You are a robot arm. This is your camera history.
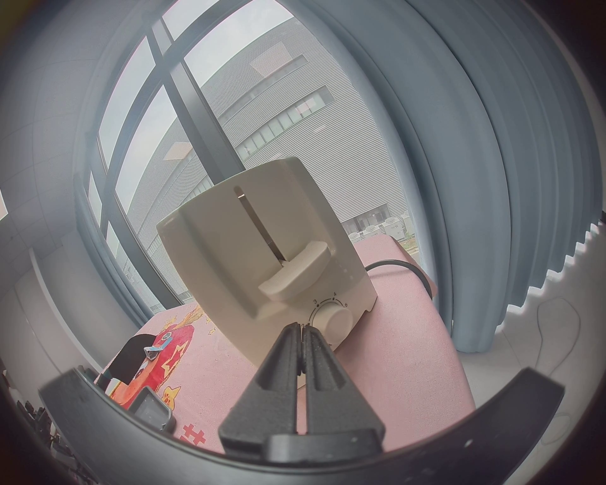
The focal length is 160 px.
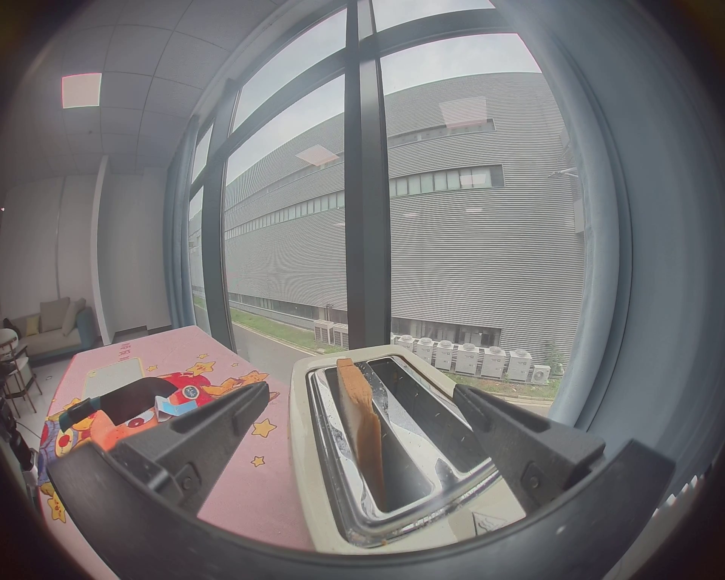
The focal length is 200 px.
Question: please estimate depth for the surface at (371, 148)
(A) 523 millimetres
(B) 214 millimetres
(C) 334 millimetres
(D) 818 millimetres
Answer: A

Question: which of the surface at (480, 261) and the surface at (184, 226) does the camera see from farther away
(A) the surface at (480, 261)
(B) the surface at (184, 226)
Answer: B

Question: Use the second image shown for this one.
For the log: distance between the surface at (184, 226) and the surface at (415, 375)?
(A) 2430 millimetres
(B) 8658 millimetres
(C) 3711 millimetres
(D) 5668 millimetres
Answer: A

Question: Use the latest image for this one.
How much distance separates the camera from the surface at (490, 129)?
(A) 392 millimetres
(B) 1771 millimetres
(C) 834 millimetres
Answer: A

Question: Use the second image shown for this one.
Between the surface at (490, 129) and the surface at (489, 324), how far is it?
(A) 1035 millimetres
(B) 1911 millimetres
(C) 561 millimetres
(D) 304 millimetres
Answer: C

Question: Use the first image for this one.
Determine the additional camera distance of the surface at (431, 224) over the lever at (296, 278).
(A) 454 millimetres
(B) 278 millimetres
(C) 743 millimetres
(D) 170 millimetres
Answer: B

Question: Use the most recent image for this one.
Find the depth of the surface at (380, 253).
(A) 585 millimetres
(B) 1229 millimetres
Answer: A

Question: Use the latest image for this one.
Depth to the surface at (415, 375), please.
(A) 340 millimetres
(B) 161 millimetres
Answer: B

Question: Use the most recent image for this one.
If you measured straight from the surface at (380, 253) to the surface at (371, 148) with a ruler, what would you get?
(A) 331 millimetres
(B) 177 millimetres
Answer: A

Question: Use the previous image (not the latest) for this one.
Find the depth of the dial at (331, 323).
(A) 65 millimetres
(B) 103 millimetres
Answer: B

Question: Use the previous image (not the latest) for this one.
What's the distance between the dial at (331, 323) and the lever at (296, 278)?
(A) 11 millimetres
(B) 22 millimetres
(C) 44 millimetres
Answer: C

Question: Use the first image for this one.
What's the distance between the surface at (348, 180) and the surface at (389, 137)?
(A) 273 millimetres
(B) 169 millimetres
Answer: A

